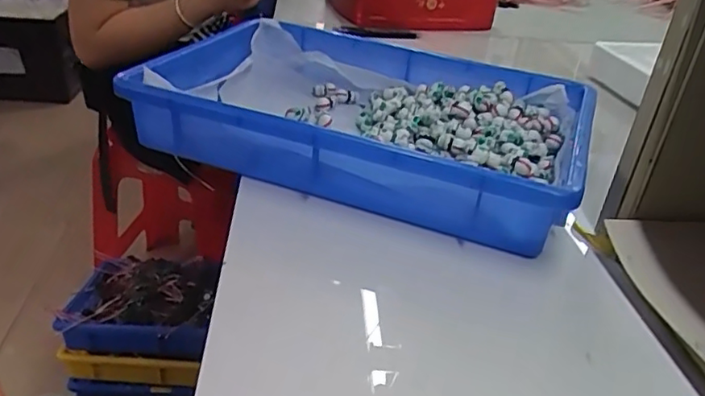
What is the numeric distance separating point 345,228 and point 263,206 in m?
0.070

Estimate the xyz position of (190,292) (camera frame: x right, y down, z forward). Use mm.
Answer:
(-309, 181, 1126)

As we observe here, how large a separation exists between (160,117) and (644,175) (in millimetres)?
363

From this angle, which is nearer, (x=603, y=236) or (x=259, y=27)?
(x=603, y=236)

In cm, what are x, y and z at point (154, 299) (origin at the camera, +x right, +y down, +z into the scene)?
(-36.7, 18.7, 109.1)

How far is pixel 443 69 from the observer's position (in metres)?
0.607

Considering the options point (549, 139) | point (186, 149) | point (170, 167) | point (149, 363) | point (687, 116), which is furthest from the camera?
point (170, 167)

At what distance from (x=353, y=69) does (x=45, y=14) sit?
2103 millimetres

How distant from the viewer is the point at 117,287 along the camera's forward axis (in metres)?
1.118

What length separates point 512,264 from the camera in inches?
16.28

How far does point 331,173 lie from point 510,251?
0.142 meters

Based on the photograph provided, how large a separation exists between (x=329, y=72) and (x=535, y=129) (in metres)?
0.222

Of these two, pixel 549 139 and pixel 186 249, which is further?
pixel 186 249

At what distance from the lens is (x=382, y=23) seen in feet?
2.995

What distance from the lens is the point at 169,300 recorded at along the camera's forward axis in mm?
1091

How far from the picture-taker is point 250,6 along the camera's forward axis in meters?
0.966

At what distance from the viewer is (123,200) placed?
1398mm

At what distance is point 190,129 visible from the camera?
0.471m

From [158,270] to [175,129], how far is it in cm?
75.3

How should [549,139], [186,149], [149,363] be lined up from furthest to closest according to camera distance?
[149,363] > [549,139] > [186,149]

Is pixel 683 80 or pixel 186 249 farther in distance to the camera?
pixel 186 249

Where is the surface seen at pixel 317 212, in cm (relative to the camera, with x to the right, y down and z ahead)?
(-2.7, 1.2, 46.4)

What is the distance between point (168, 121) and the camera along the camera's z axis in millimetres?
472
